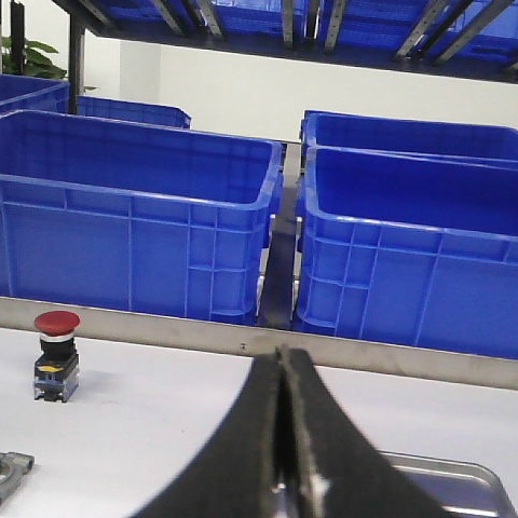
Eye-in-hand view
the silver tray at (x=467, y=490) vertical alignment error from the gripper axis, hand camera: 10.3 inches down
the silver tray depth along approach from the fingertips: 9.3 inches
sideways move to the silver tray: 6.0 inches right
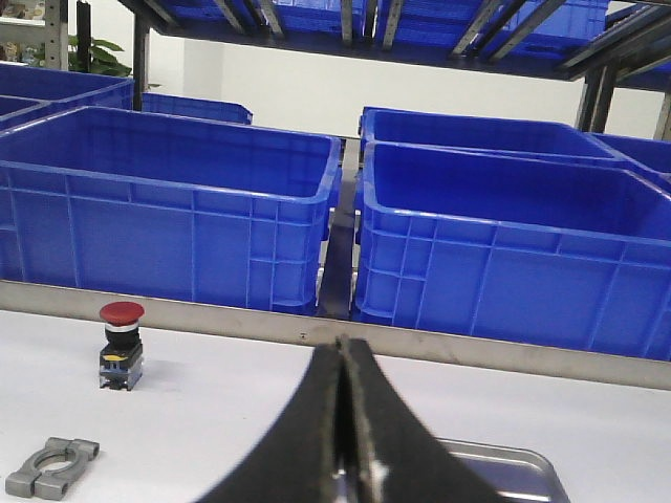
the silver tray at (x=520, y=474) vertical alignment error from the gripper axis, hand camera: 10.3 inches down
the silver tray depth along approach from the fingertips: 9.3 inches
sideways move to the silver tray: 5.9 inches right
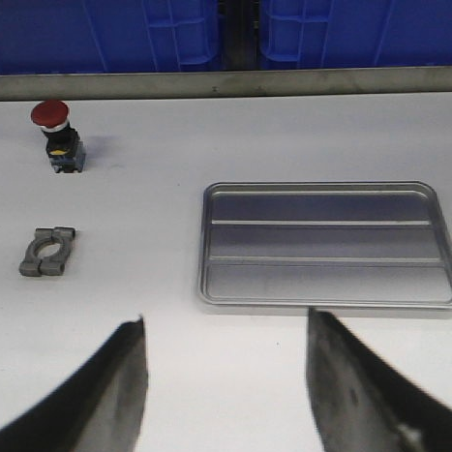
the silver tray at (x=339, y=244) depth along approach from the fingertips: 12.8 inches
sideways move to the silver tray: 4.4 inches right
